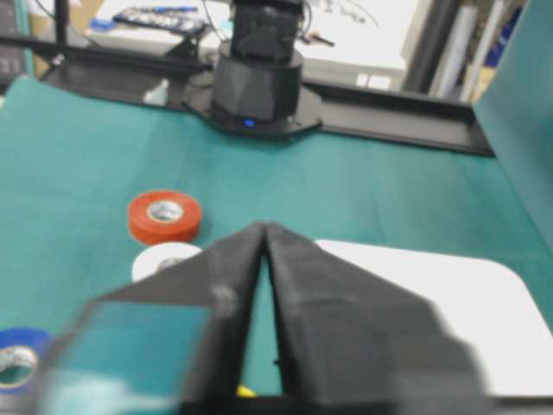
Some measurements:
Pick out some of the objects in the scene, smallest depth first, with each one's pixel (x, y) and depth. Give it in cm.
1. blue tape roll: [19, 343]; 41.5 cm
2. white board: [483, 303]; 50.3 cm
3. red tape roll: [155, 217]; 57.1 cm

